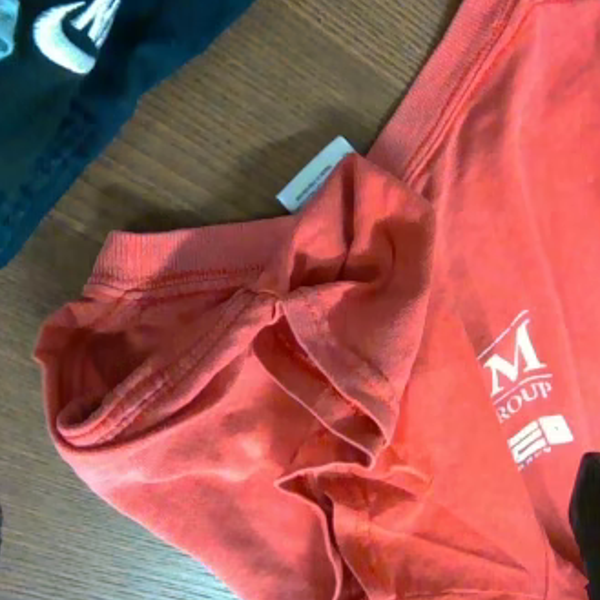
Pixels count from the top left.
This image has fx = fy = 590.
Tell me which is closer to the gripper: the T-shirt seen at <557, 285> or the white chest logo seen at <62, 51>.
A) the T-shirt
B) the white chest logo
B
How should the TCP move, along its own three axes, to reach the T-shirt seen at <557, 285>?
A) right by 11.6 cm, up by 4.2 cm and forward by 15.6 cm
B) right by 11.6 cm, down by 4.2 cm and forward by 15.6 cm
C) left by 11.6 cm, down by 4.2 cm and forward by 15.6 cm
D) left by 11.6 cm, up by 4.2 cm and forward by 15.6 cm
B
